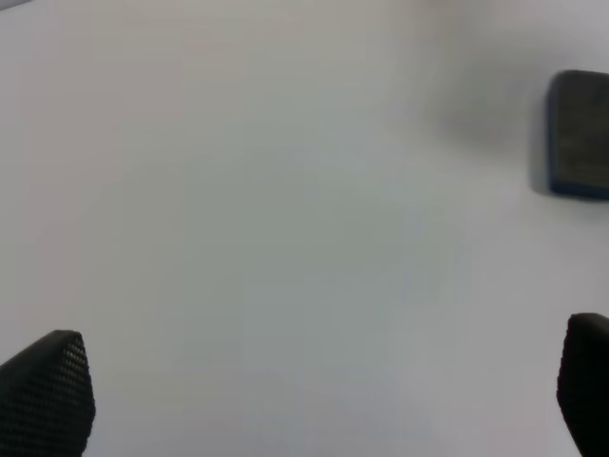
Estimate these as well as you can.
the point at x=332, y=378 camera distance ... 14.4 in
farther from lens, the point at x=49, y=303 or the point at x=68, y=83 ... the point at x=68, y=83
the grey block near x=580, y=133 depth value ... 17.2 in
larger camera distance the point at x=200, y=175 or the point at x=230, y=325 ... the point at x=200, y=175
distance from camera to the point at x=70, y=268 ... 16.1 in
